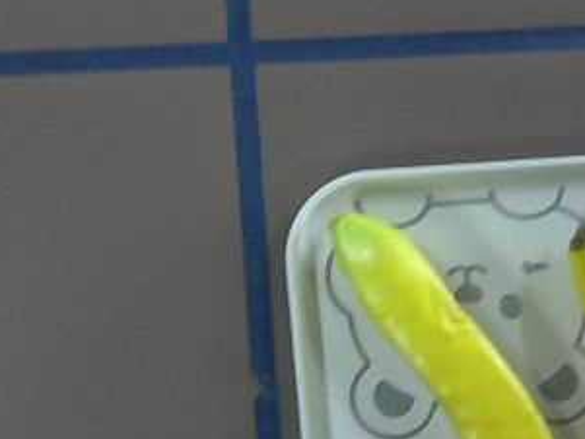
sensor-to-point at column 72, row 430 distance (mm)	369
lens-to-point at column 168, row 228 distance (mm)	365
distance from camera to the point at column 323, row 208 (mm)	360
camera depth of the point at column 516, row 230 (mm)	364
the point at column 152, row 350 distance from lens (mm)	368
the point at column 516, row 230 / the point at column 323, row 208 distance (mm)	79
